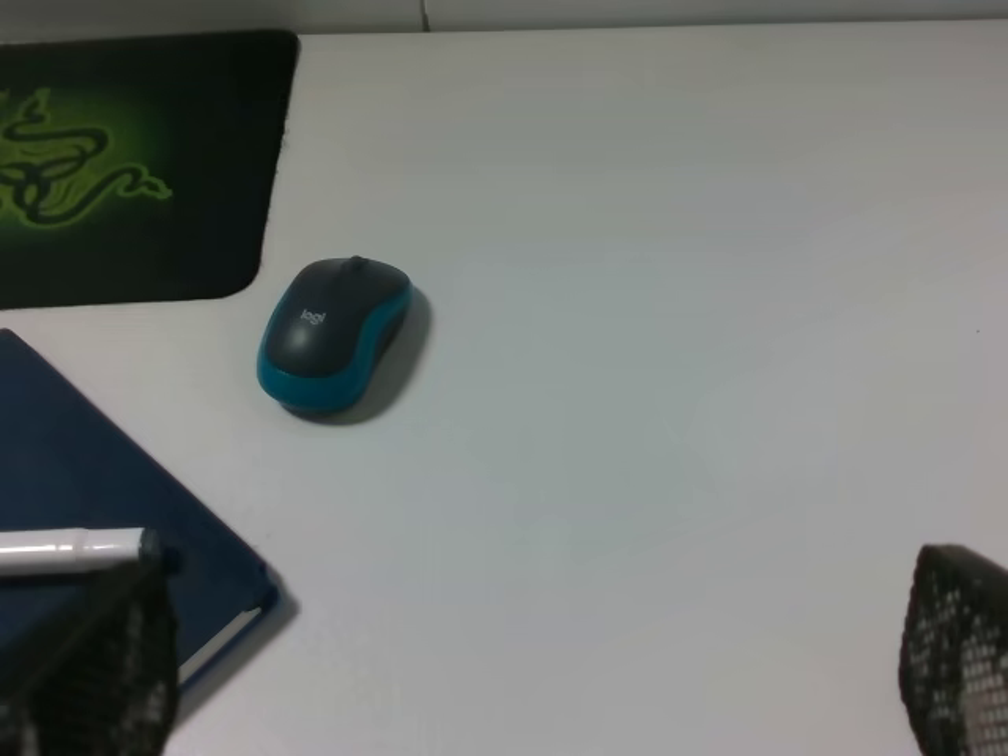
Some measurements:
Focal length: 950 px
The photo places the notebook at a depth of 42.0 centimetres.
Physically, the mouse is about 8.4 centimetres in length.
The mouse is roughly 5.4 centimetres across.
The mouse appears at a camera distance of 43.1 centimetres.
